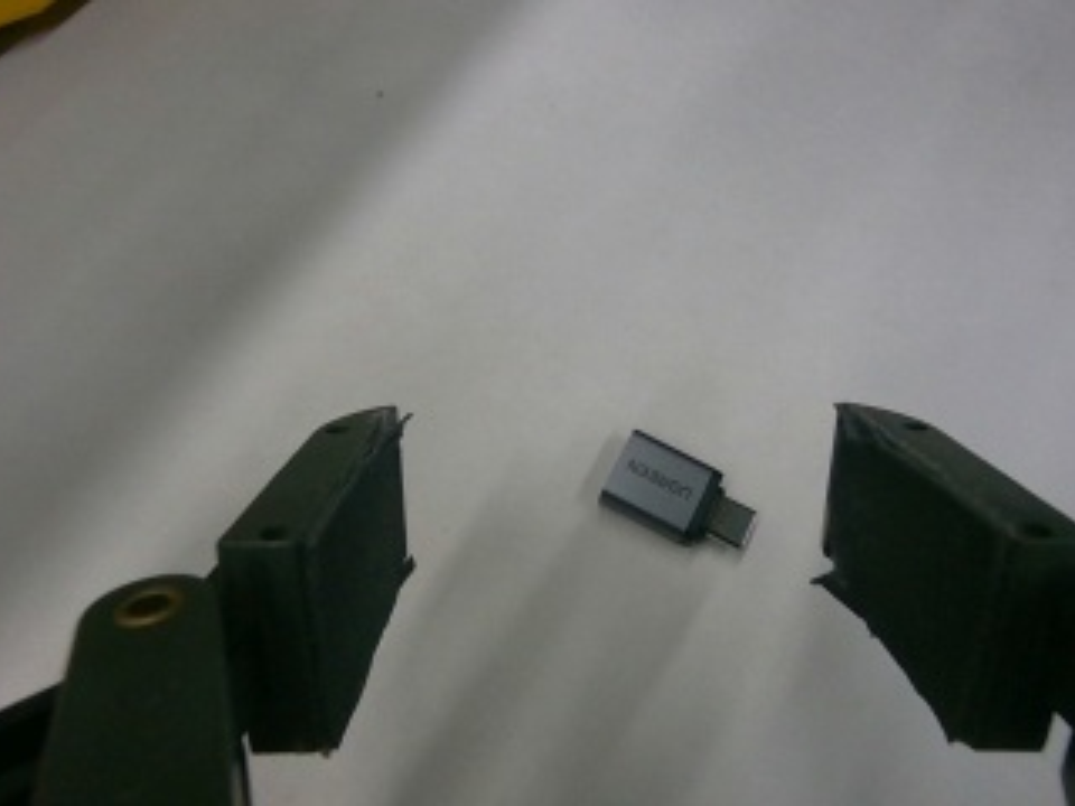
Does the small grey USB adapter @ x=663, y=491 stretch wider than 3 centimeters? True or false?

False

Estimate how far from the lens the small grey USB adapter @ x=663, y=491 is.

Roughly 12.8 centimeters

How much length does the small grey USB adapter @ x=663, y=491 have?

Roughly 2.7 centimeters

